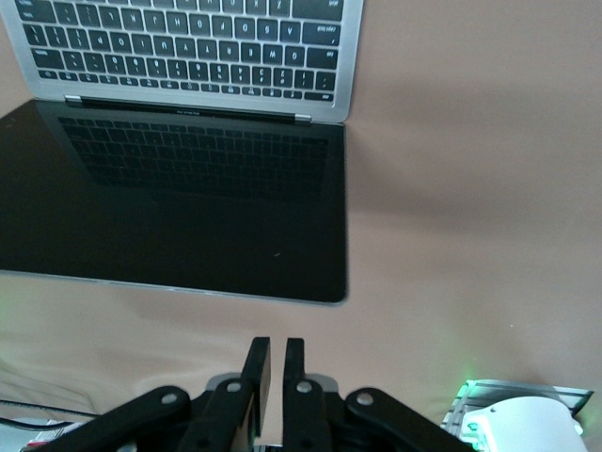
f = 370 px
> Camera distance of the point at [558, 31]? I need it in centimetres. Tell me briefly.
From where the picture was taken, the point at [558, 31] is about 29.7 centimeters away.
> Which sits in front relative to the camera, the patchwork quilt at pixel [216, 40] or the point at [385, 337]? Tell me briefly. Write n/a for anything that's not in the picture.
n/a
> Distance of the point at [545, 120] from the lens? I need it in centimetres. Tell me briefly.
The point at [545, 120] sits 33.7 centimeters from the camera.
